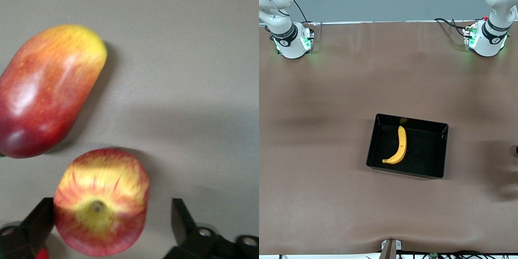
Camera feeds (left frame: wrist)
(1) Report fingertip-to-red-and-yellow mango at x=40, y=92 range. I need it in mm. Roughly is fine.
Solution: 104 mm
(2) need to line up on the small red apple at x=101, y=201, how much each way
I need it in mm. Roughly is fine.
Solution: Left by 5 mm, up by 21 mm
